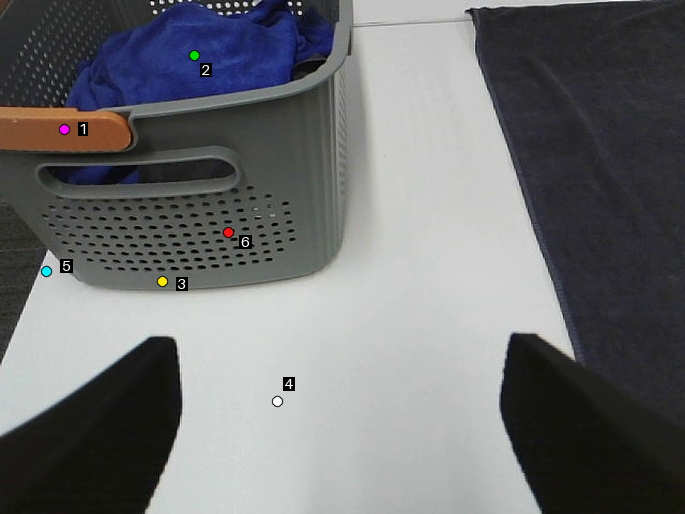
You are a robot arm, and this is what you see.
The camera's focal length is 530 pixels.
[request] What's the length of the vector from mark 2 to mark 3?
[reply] 20.1 cm
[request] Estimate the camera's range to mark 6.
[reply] 37.4 cm
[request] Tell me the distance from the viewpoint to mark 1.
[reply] 28.3 cm
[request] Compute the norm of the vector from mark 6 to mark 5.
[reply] 19.5 cm
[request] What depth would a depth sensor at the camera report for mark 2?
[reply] 46.8 cm
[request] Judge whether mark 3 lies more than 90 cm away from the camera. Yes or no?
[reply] No
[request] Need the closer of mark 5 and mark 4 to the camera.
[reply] Mark 4
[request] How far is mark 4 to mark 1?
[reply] 22.1 cm
